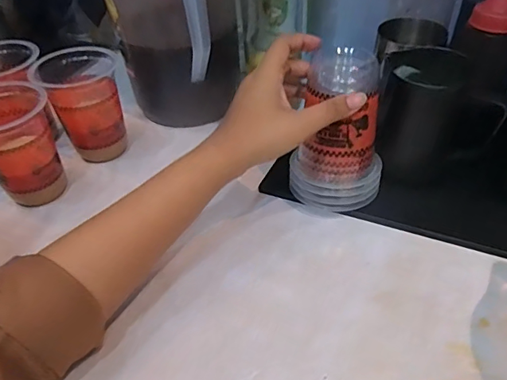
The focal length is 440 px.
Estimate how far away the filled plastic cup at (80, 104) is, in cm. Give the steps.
Edges: (85, 46), (86, 162)
Actual span ≈ 13.1 cm
Span in the image = sqrt((86 - 85)^2 + (162 - 46)^2) = 116 px
Depth = focal length * actual span / span in the image = 440 * 13.1 / 116 = 49.7 cm
